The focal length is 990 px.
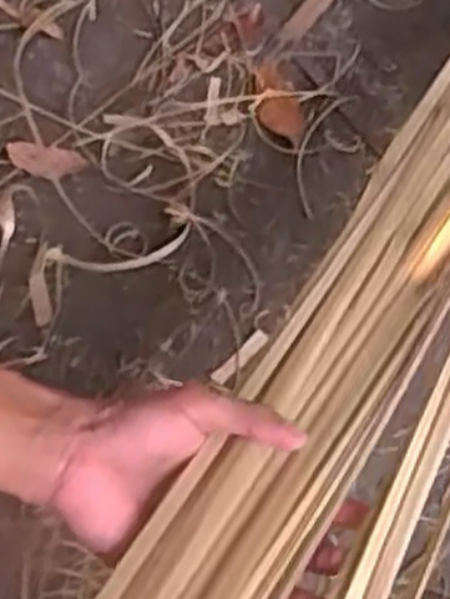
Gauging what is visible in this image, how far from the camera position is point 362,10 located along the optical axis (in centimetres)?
101.0

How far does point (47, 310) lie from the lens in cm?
85.0

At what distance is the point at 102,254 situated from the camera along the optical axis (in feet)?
2.831

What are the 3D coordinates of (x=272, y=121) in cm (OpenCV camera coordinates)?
(4.6, -17.3, 94.2)

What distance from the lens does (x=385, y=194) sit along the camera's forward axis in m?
0.680

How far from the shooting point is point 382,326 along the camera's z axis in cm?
61.1

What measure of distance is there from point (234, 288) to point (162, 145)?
0.160 m

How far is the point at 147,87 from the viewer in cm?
96.0

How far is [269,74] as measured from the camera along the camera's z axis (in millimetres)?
970

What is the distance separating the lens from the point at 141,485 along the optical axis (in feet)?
1.752

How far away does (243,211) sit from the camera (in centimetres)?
89.7

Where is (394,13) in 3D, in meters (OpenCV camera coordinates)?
(0.178, -0.301, 1.007)

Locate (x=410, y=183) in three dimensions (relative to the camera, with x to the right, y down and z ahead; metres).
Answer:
(0.132, -0.083, 0.690)
